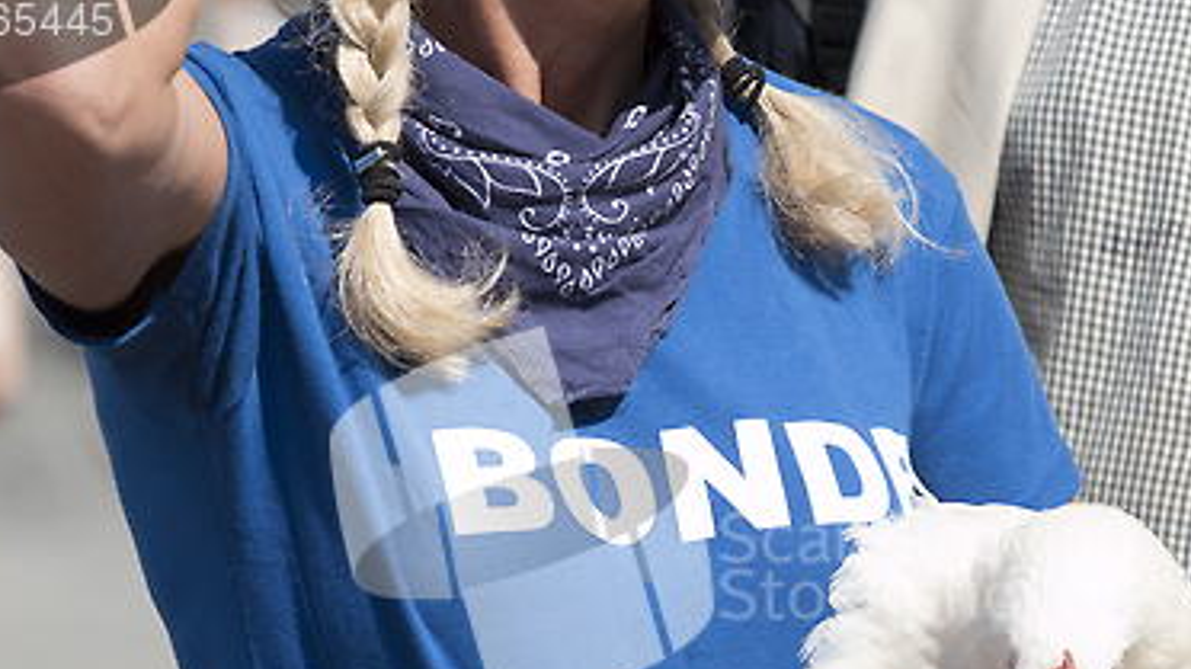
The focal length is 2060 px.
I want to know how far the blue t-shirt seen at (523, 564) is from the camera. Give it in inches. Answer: 38.5 in
